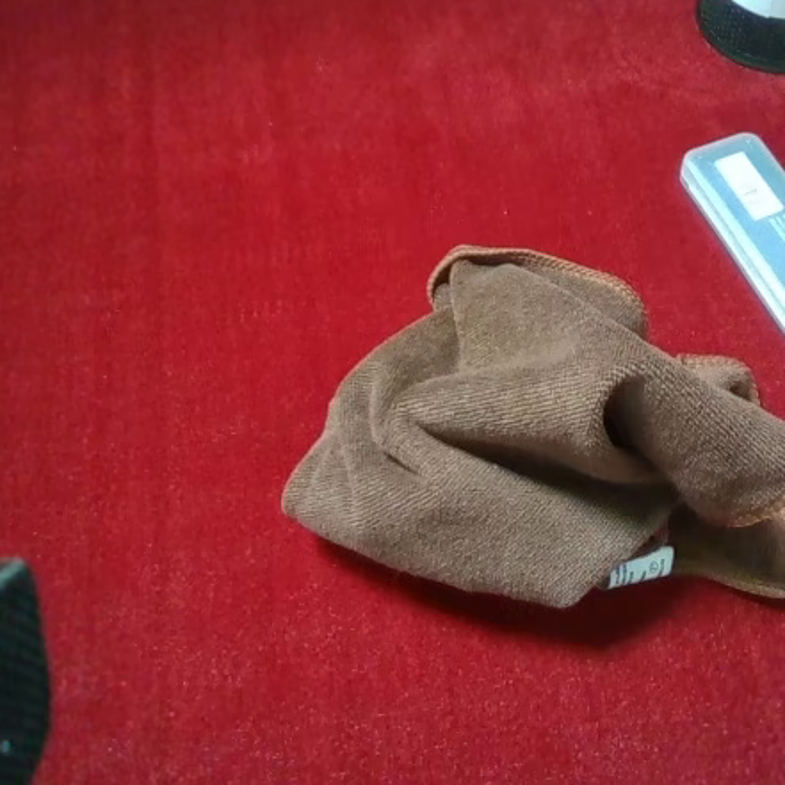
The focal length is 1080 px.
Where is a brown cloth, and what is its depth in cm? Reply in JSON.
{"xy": [517, 442], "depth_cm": 32.9}
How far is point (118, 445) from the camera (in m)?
0.432
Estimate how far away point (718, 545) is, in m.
0.382
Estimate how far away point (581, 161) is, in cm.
50.4
